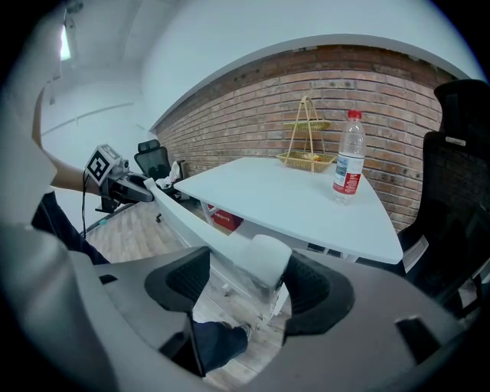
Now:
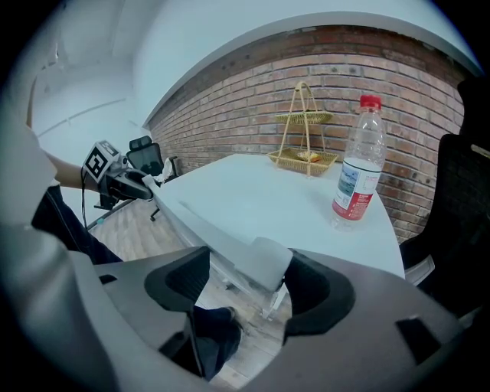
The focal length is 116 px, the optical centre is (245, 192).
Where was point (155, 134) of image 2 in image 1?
[163, 138]
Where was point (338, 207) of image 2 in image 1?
[336, 186]
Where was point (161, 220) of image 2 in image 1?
[166, 222]
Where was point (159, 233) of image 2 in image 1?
[165, 234]
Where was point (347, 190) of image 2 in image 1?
[341, 172]
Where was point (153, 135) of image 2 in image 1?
[160, 139]
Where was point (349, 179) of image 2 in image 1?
[342, 164]
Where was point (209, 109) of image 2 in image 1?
[220, 116]
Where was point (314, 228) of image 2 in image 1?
[321, 203]
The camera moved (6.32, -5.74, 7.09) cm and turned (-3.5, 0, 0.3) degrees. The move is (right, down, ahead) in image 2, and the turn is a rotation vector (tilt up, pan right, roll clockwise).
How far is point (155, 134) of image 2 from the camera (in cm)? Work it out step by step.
In image 1: (163, 138)
Lens distortion: too large to triangulate
Depth ≈ 171.9 cm
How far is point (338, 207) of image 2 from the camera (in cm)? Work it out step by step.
In image 1: (336, 186)
Lens distortion: too large to triangulate
Depth ≈ 17.3 cm
